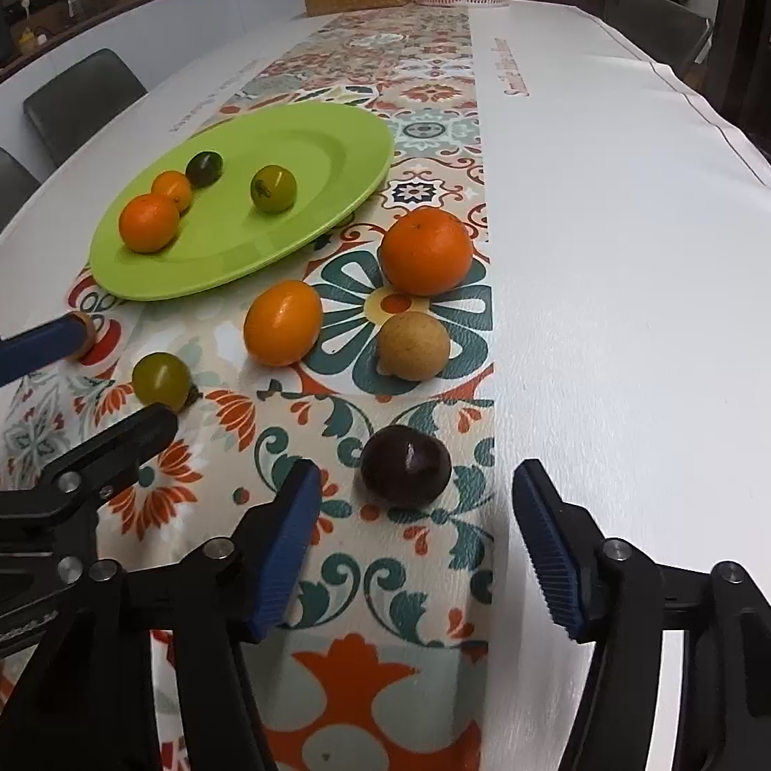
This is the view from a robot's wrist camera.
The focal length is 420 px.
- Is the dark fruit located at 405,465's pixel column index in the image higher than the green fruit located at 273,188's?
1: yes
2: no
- 1: yes
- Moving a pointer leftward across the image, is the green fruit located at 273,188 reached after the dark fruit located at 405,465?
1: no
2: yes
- 2: yes
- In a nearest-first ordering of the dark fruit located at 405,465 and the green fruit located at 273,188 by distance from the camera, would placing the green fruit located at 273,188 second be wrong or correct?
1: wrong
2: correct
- 2: correct
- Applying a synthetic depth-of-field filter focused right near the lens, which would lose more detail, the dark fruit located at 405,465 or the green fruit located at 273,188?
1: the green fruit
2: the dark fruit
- 1: the green fruit
